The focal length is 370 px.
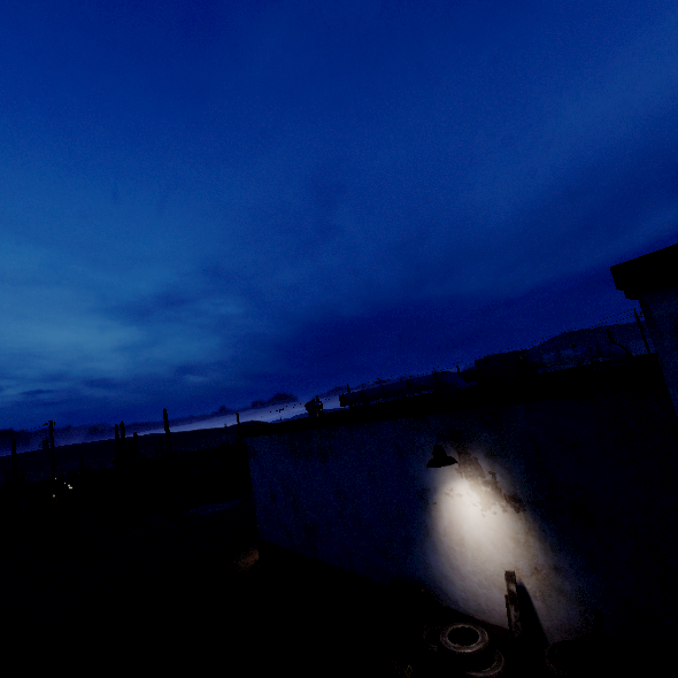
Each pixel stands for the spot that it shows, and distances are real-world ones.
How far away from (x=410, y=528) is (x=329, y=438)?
262 cm

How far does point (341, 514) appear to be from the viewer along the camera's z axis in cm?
817

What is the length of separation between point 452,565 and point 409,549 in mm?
898

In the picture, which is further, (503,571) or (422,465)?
(422,465)

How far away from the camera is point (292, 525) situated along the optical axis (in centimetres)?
984

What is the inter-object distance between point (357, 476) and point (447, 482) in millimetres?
2260

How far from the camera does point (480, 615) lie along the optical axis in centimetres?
561

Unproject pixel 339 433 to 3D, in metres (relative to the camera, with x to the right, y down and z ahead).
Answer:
(0.01, 2.12, 8.14)

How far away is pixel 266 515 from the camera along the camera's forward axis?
11.0 metres

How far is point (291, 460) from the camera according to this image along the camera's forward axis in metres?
9.76

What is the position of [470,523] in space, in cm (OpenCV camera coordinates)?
(204, 288, 571)

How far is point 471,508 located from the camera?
5.68 m

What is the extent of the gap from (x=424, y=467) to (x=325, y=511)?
11.4 feet

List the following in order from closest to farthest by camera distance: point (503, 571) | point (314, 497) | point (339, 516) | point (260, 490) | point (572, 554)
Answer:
point (572, 554) → point (503, 571) → point (339, 516) → point (314, 497) → point (260, 490)

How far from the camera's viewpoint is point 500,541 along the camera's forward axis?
534 cm

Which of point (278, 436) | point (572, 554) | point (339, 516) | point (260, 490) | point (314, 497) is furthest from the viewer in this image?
point (260, 490)

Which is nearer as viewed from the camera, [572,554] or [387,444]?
[572,554]

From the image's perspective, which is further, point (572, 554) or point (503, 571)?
point (503, 571)

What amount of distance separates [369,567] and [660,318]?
7.05 m

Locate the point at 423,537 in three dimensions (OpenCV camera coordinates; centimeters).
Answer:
(148, 350, 642)

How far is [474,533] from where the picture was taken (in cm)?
567

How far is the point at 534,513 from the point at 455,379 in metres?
4.69

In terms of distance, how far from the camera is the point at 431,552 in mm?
6296
